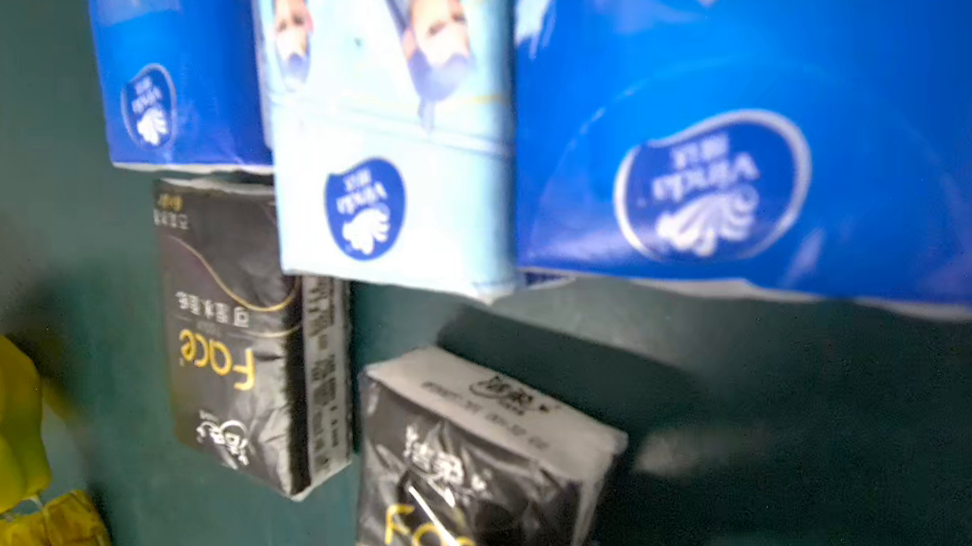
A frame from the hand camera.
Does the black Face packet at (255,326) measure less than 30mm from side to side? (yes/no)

No

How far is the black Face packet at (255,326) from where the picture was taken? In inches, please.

4.3

